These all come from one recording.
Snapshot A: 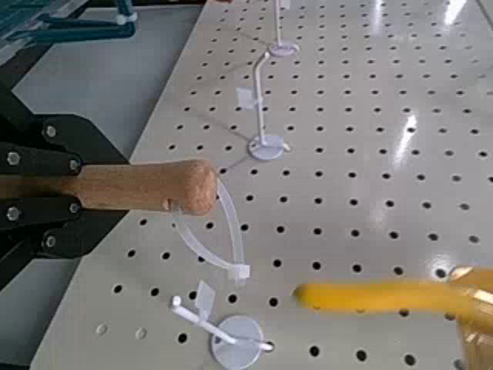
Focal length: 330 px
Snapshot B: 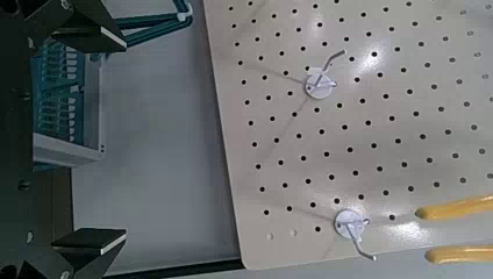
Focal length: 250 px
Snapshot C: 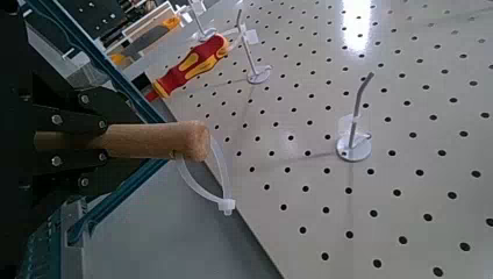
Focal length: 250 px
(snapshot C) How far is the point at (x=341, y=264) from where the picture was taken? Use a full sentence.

The estimated depth of the point at (x=341, y=264) from the camera is 21.1 cm.

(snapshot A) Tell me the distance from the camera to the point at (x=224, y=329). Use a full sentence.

The z-distance from the camera to the point at (x=224, y=329) is 22.0 cm.

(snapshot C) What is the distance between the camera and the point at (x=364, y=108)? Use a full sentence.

In camera coordinates, the point at (x=364, y=108) has a depth of 28.2 cm.

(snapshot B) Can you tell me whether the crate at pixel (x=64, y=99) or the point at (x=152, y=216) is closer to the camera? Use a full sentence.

Between the crate at pixel (x=64, y=99) and the point at (x=152, y=216), the lens is nearest to the crate at pixel (x=64, y=99).

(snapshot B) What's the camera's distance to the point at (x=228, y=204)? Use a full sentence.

Relative to the camera, the point at (x=228, y=204) sits at a depth of 35.2 cm.

